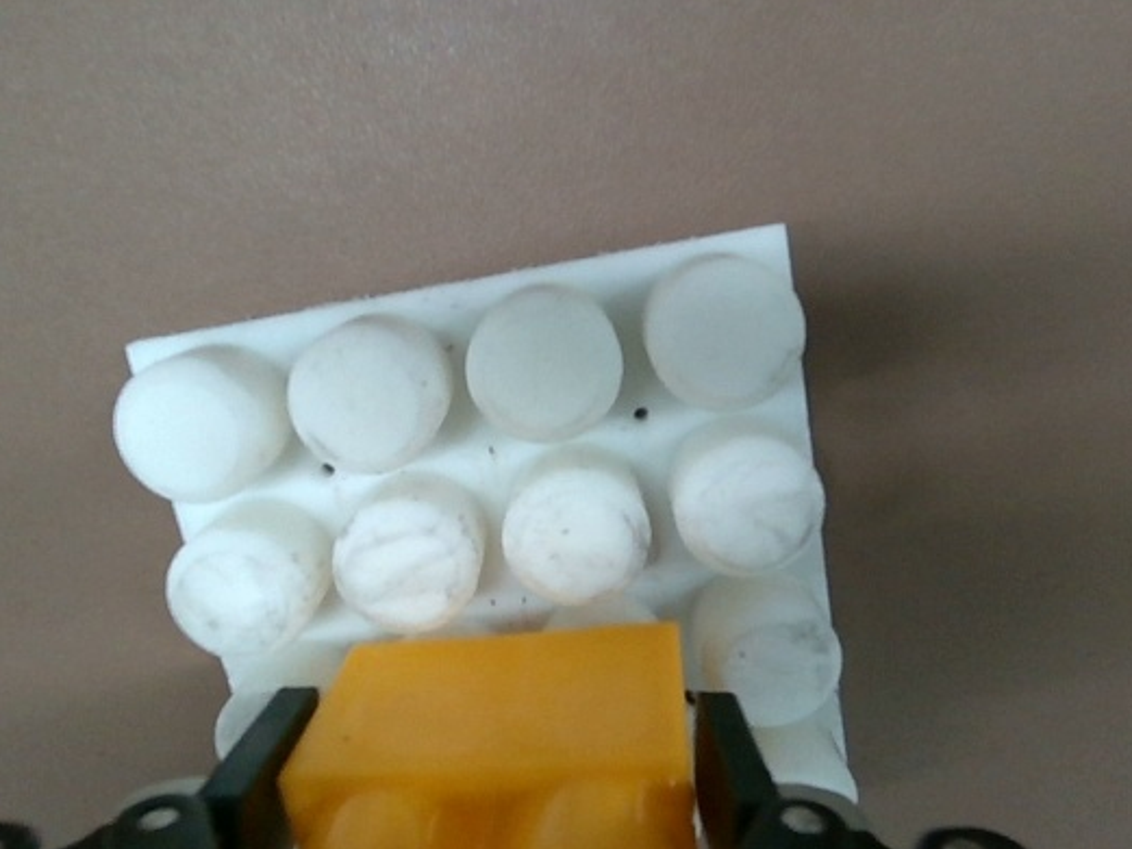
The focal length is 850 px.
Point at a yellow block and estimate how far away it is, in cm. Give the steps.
Location: (492, 748)
Opposite edges: (283, 770), (694, 770)
Size in the image = 694 - 283 = 411 px
Actual size ~ 6.0 cm
Distance from the camera = focal length * actual size / size in the image = 850 * 6.0 / 411 = 12.4 cm
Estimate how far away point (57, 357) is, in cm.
16.5
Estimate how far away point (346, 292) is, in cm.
16.1
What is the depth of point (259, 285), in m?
0.16
